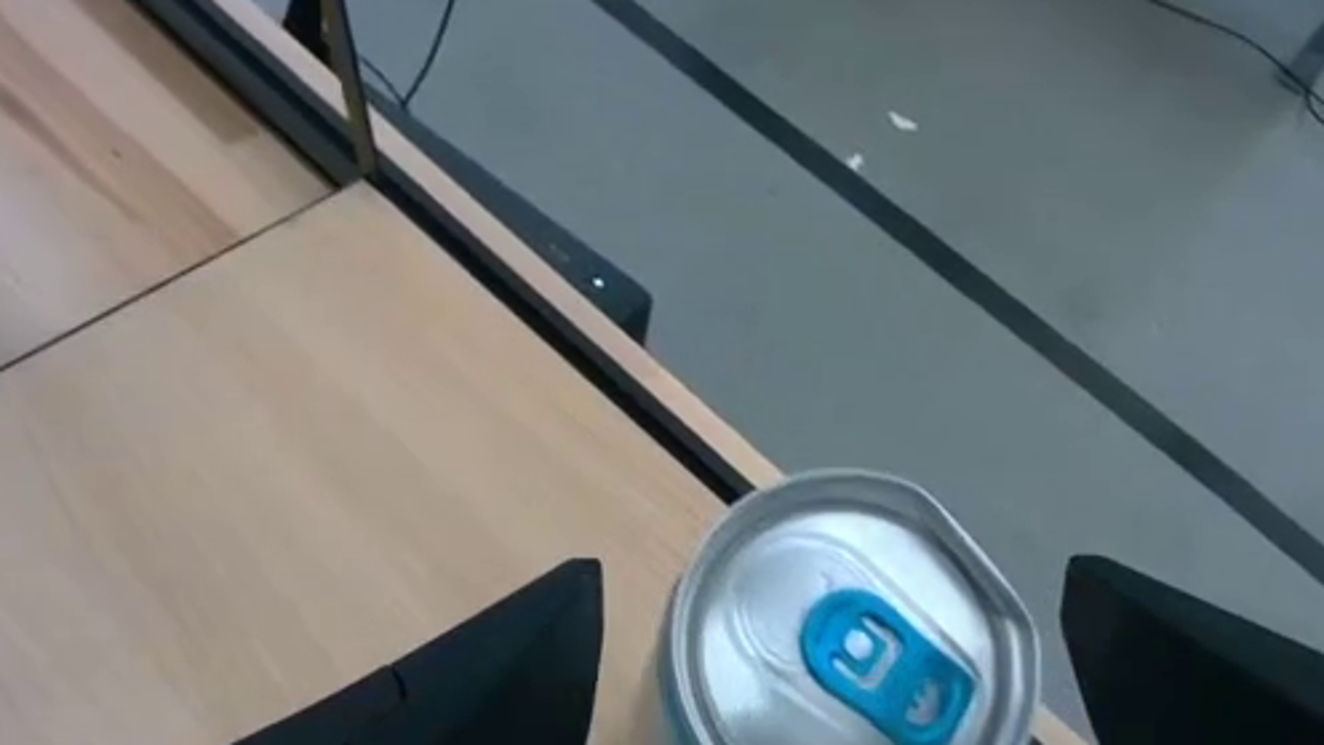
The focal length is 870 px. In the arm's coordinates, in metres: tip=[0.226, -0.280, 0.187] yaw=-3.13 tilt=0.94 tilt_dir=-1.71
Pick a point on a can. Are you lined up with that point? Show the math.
Can: pixel (836, 700)
Where the gripper would land if it went straight down: (817, 627)
Offset right in the picture ≈ 0.003 m
Offset up in the picture ≈ -0.010 m
Picture right, in the arm's axes = (cos(yaw), sin(yaw)) = (cos(-3.13), sin(-3.13)) = (-1.000, -0.012)
Picture up, in the arm's axes = (-sin(yaw), cos(yaw)) = (0.012, -1.000)
Move = offset right × picture right + offset up × picture up = 0.003 × (-1.000, -0.012) + (-0.010) × (0.012, -1.000) = (-0.003, 0.010) m
Goal = tip + move = (0.226, -0.280) + (-0.003, 0.010) = (0.223, -0.270) m
Distance to move = √((-0.003)² + 0.010²) = 0.010 m
Lined up (within 0.02 m)? 0.010 < 0.02, so yes
